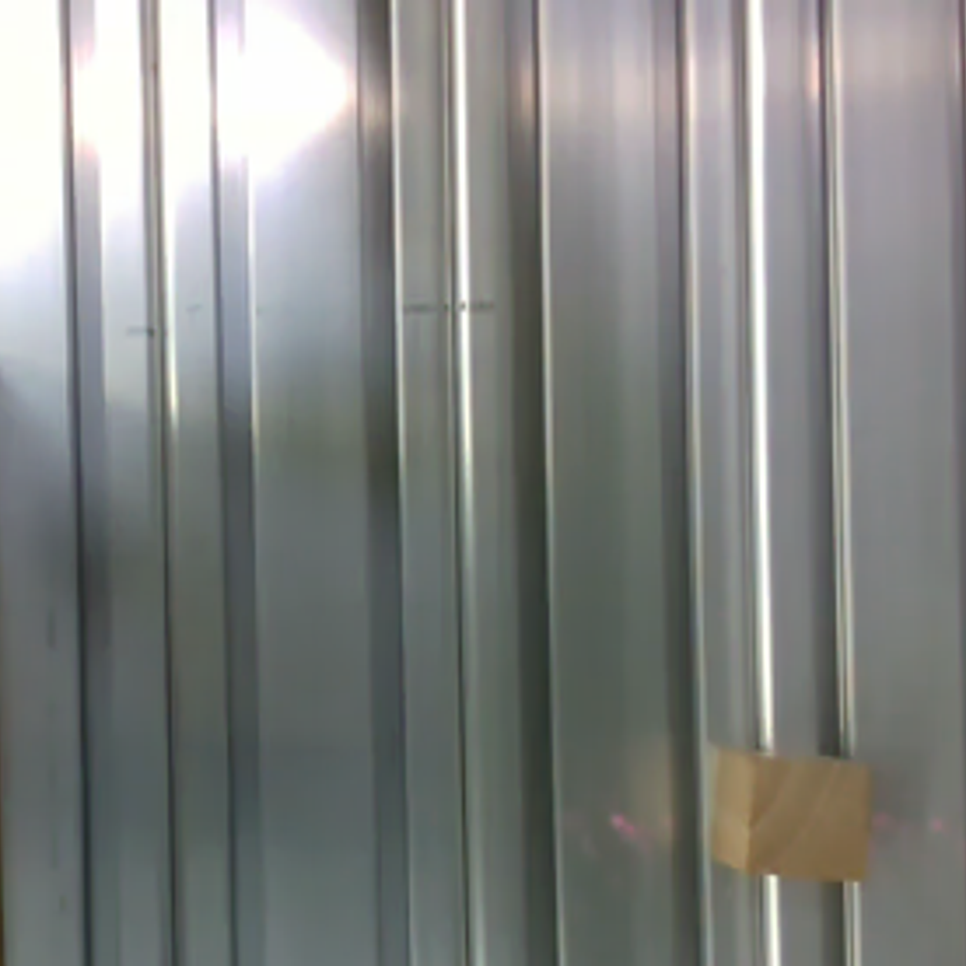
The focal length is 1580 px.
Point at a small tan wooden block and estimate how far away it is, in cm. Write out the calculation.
Location: (789, 827)
Endpoints: (786, 878), (796, 759)
Span in the image = √((796 − 786)² + (878 − 759)²) = 119 px
Physical span ≈ 3.0 cm
Distance from the camera = focal length × physical span ÷ span in the image = 1580 × 3.0 ÷ 119 = 39.8 cm
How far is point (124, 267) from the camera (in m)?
0.43
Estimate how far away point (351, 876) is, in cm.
43.0
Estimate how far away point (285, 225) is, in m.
0.43
